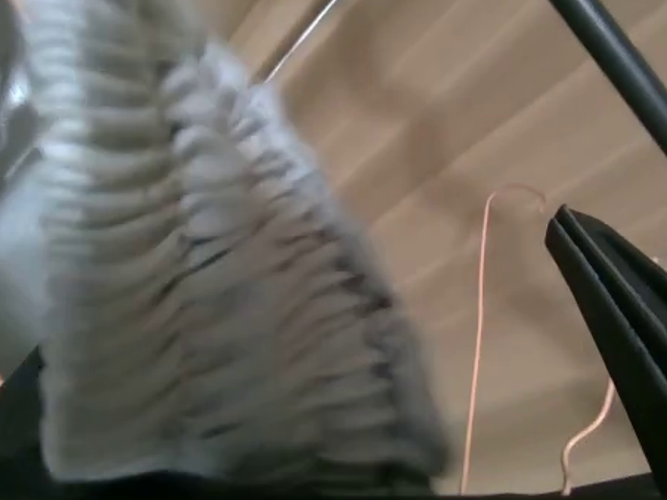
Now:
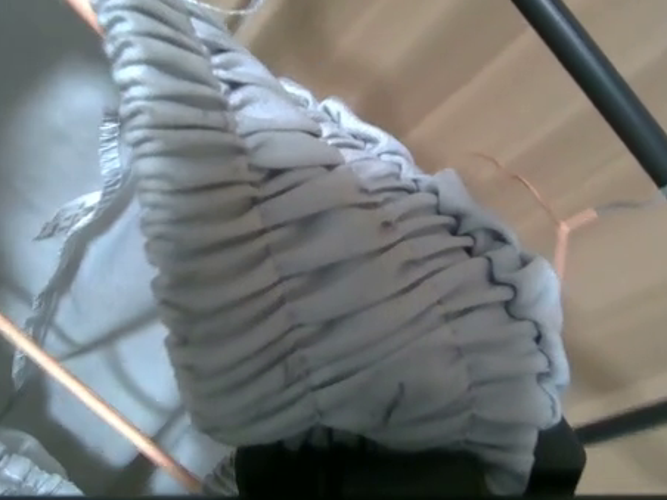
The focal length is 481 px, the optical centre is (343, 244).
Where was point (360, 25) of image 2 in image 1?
[415, 53]
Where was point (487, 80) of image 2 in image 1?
[542, 112]
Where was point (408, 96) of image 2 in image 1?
[458, 125]
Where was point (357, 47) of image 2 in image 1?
[410, 74]
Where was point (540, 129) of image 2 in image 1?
[595, 164]
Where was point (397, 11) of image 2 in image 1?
[453, 40]
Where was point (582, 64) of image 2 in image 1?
[652, 108]
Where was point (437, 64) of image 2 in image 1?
[491, 94]
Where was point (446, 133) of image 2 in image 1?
[495, 163]
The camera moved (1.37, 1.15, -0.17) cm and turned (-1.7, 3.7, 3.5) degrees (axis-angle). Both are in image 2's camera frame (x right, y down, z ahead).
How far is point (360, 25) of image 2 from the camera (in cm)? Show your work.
Same point in image 1: (415, 53)
Lens distortion: small
Corrected for the turn = (415, 53) rotated by (1.7, -3.7, -3.5) degrees = (372, 35)
Shift in x = 372 - 360 = 12 px
Pixels from centre = 372 - 343 = 29 px
Depth = (focal length * move right - pixels from centre * move ahead) / shift = (481 * 1.37 - 29 * (-0.17)) / 12 = (658.97 - (-4.93)) / 12 = 663.9 / 12 = 55.3 cm
